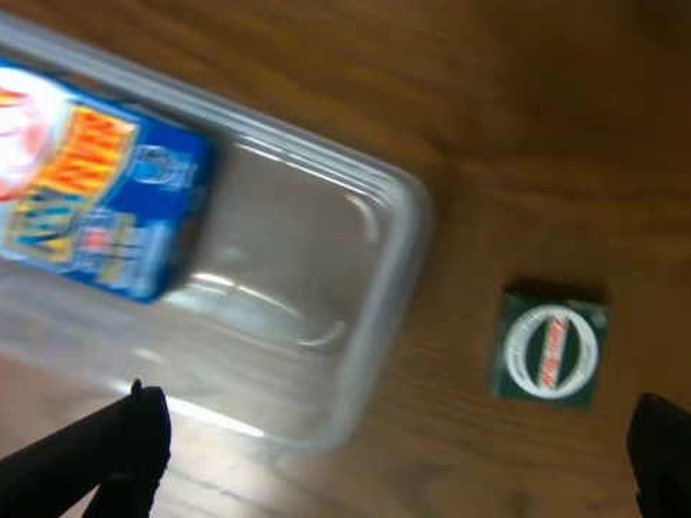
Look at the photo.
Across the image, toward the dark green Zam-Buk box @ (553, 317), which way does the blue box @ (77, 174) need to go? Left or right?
Right
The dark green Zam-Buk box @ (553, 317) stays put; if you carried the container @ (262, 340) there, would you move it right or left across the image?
Right
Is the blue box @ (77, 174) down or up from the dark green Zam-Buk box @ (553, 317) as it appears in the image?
Up
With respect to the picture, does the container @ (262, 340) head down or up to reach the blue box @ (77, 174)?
Up
